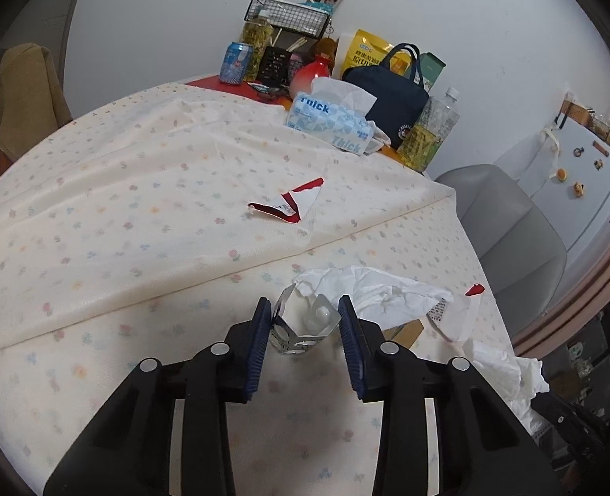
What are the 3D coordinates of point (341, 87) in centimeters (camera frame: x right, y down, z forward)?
(6.0, -26.0, 33.1)

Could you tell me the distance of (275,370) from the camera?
0.408ft

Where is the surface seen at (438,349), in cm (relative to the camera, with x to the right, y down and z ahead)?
(11.8, 9.1, 17.8)

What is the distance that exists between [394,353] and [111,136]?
1.031ft

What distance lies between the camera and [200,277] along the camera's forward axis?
138 millimetres

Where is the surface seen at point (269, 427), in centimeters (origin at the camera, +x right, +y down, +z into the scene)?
(-1.8, 9.4, 10.0)

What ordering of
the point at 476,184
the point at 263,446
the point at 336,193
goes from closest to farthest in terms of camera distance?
the point at 263,446 → the point at 336,193 → the point at 476,184

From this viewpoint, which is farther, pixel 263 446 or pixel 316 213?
pixel 316 213

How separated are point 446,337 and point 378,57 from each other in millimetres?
733

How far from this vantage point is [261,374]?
11.9 cm

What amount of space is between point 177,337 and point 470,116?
1158 millimetres

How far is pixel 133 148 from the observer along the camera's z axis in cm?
16.8

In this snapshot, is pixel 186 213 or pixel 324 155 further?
pixel 324 155

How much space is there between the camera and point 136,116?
216 mm

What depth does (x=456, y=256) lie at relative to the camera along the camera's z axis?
0.308m

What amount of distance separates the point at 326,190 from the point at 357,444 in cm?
24.5

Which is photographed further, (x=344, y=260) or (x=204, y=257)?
(x=344, y=260)

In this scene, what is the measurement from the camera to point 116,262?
11.4 centimetres

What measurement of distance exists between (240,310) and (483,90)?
45.29 inches

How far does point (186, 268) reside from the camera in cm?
13.1

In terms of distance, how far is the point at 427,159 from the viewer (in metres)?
0.500

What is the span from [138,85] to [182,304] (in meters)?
1.176

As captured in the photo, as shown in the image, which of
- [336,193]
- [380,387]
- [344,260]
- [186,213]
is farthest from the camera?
[336,193]
